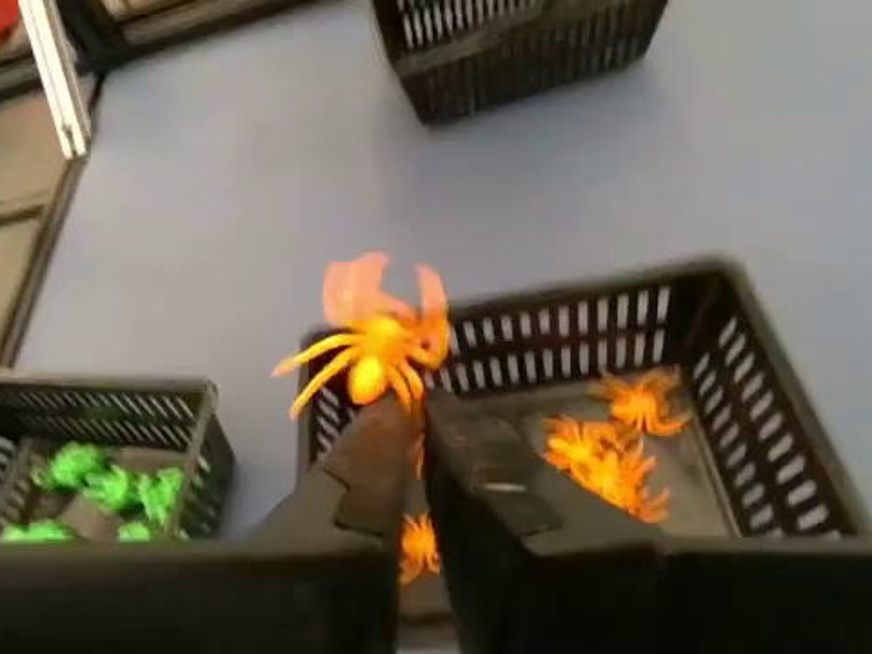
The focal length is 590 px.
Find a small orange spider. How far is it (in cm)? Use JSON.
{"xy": [418, 538], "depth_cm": 22.3}
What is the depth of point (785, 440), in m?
0.17
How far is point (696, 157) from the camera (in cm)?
28.5
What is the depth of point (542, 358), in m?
0.23
